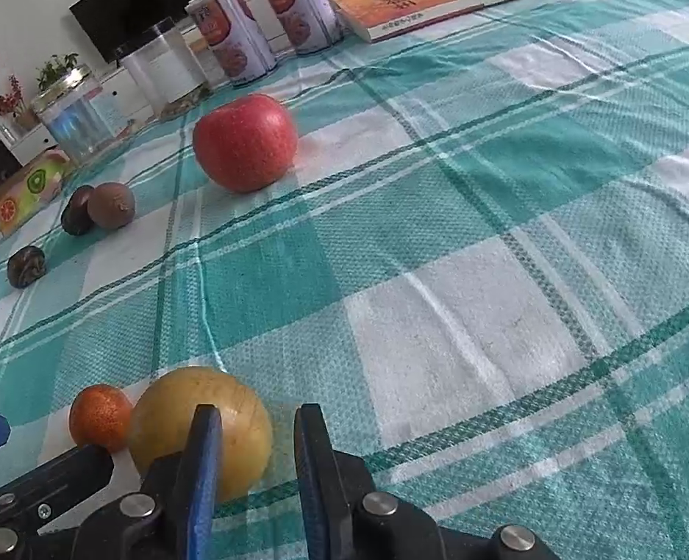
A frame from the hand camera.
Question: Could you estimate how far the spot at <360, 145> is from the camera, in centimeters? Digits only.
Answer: 28.7

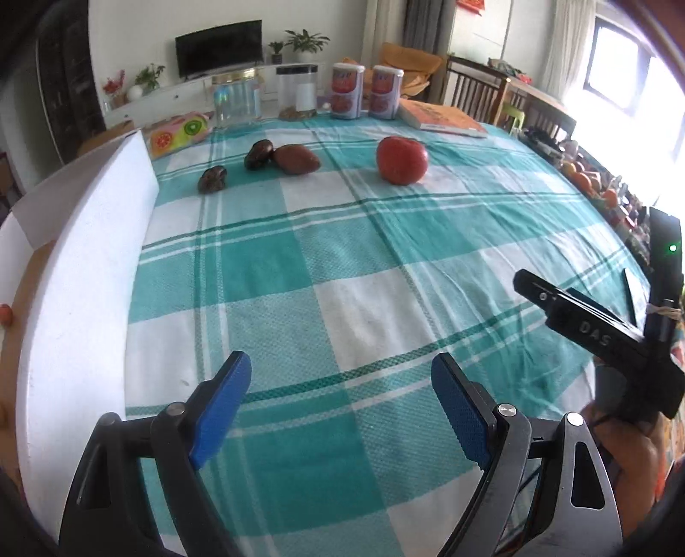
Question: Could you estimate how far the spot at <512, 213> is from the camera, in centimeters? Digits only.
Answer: 31.4

